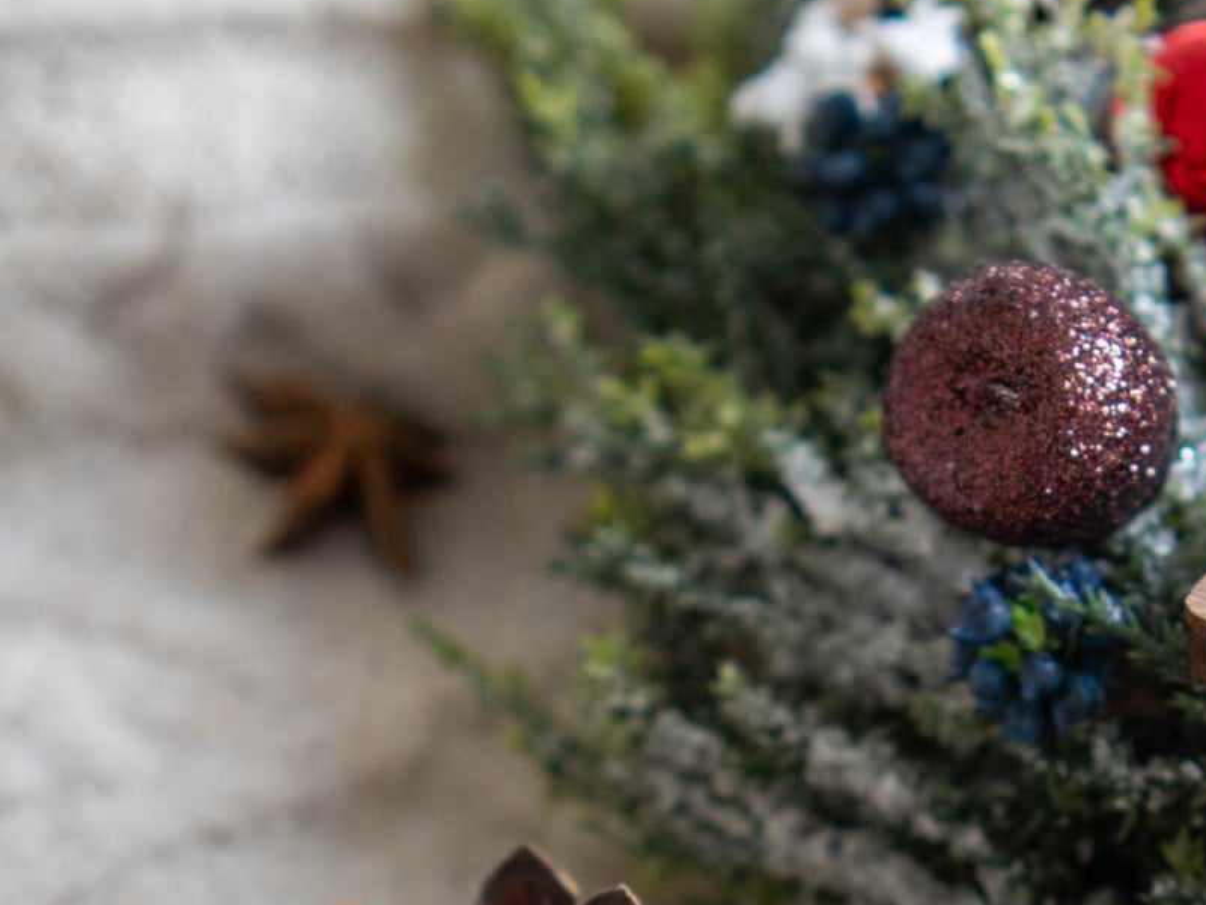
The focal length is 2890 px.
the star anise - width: 2.6 centimeters
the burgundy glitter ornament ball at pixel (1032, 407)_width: 2.7 centimeters
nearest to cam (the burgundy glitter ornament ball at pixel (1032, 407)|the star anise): the burgundy glitter ornament ball
